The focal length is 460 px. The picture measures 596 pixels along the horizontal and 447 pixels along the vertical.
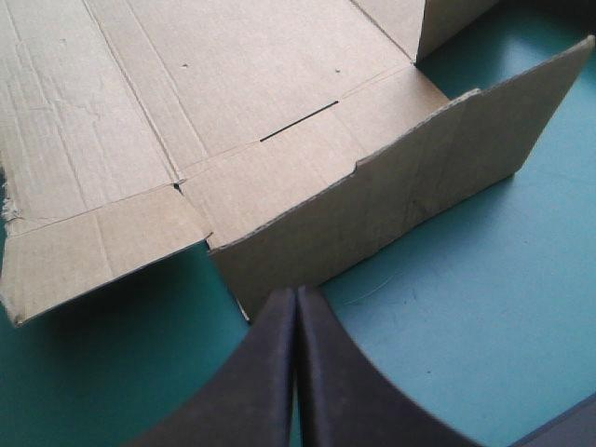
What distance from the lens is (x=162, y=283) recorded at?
0.26m

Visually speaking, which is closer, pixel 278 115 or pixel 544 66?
pixel 544 66

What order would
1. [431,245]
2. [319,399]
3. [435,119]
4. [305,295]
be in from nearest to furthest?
1. [319,399]
2. [305,295]
3. [435,119]
4. [431,245]

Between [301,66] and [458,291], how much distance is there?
0.18m

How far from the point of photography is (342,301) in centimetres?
24.4

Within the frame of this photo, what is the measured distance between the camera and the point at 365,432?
6.1cm

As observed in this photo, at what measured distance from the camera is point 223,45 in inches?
13.38

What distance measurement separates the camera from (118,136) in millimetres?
310

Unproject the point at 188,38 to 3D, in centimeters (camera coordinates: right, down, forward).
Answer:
(-7.9, -12.1, 34.7)

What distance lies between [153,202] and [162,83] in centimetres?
10.4

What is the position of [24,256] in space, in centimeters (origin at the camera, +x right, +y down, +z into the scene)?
(-13.3, 2.8, 22.9)

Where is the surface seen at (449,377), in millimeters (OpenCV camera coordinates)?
(74, 84, 221)

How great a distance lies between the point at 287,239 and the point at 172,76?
7.81 inches

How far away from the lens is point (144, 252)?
0.21 m

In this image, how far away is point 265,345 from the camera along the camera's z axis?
8.7cm

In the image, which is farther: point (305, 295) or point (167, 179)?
point (167, 179)

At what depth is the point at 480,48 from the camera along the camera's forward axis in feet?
1.06

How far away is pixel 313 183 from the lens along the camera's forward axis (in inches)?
10.94

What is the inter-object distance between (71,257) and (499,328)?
211 millimetres

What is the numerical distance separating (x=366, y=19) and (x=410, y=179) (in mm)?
182

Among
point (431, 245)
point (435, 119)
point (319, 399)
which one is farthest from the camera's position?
point (431, 245)

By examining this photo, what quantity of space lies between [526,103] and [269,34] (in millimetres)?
198

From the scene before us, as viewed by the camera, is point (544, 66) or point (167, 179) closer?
point (544, 66)
